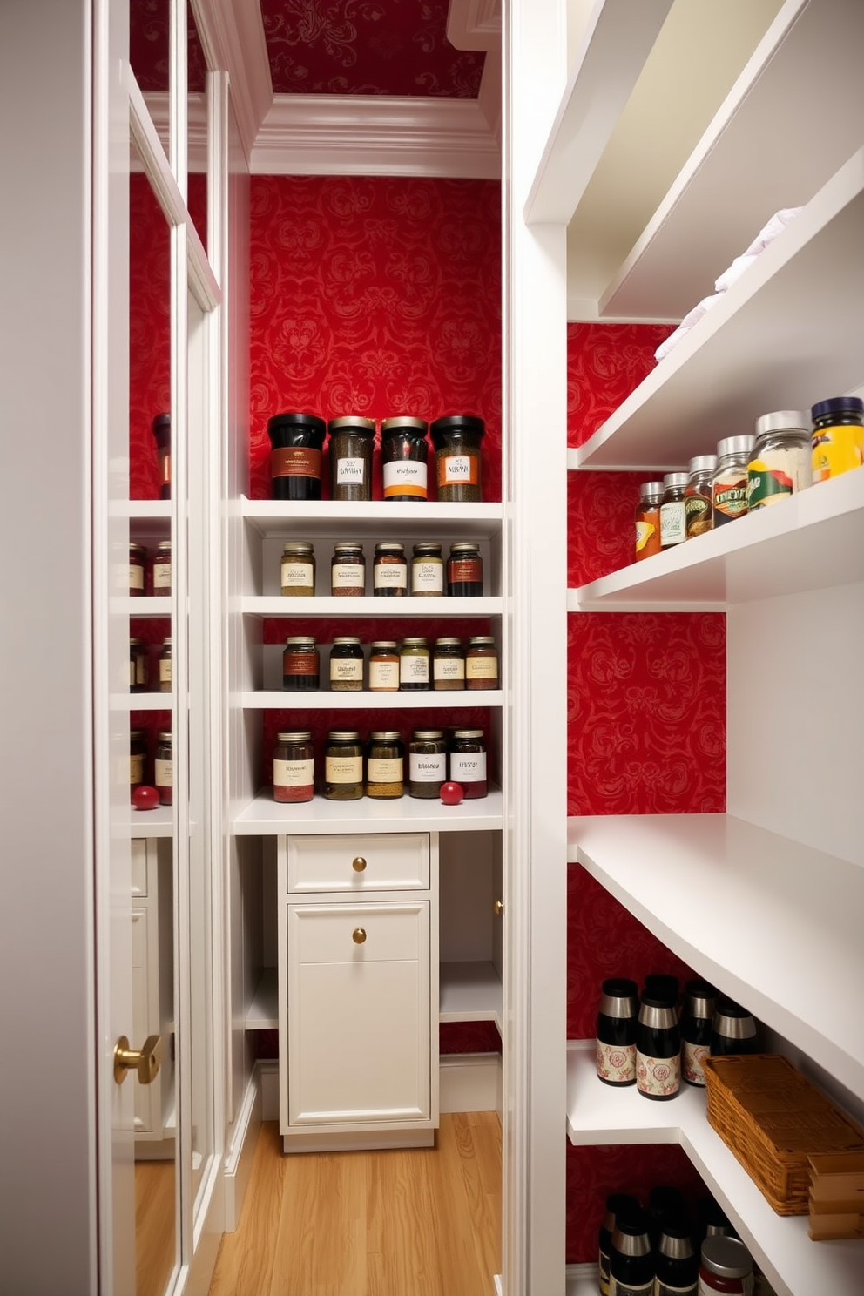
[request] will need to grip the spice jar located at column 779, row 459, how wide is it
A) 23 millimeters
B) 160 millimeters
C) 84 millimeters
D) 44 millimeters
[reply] C
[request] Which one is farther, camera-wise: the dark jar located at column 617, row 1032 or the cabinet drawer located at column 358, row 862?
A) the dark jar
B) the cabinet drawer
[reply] B
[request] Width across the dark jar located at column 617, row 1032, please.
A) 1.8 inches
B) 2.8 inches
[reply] B
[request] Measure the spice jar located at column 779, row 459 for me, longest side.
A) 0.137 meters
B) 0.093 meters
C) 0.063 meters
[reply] A
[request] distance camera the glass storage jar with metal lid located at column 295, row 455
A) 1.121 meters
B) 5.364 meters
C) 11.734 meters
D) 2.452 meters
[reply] D
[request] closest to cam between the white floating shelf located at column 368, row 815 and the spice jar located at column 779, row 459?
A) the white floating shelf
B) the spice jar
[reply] B
